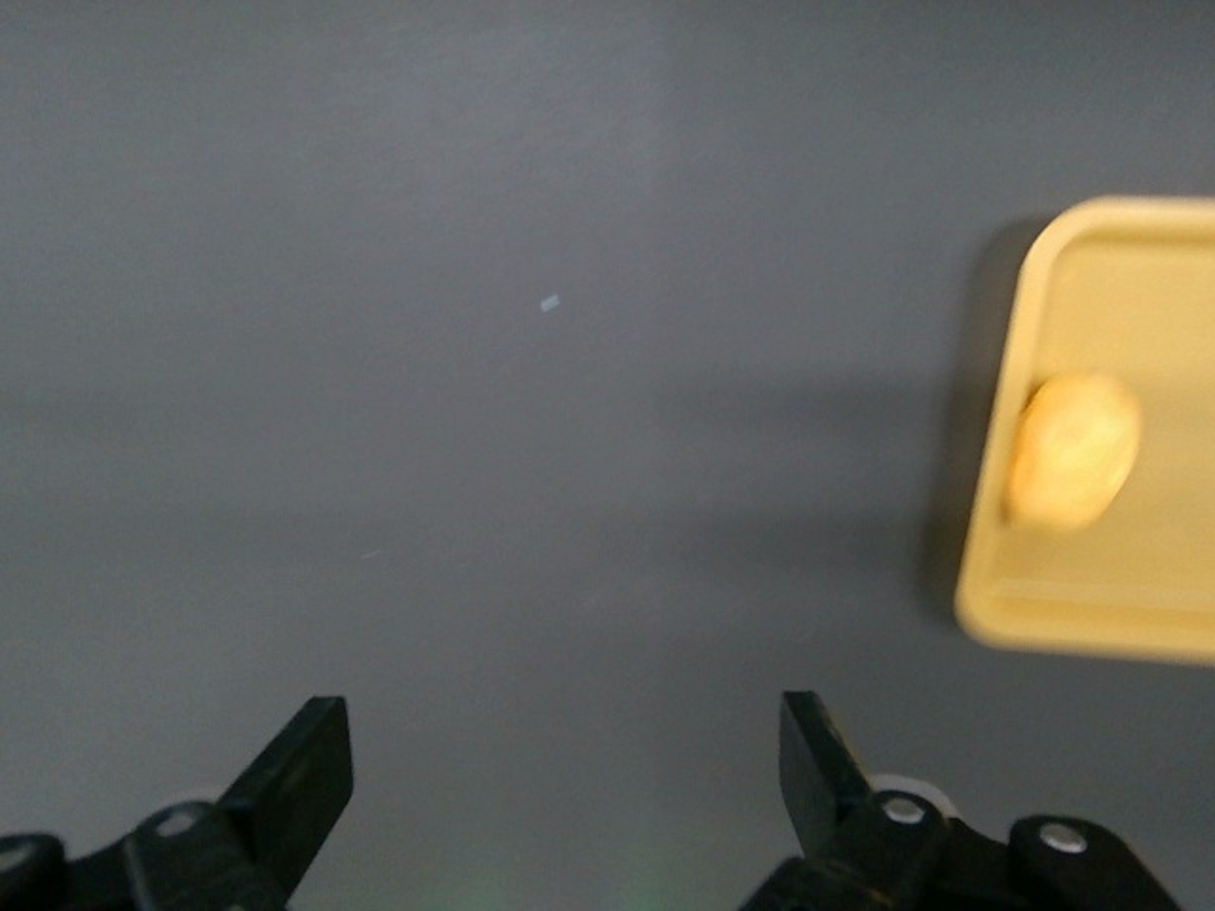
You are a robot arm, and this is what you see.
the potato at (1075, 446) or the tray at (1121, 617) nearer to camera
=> The potato.
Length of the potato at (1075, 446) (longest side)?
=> 9.0 centimeters.
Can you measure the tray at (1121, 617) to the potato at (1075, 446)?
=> 14.3 centimeters.
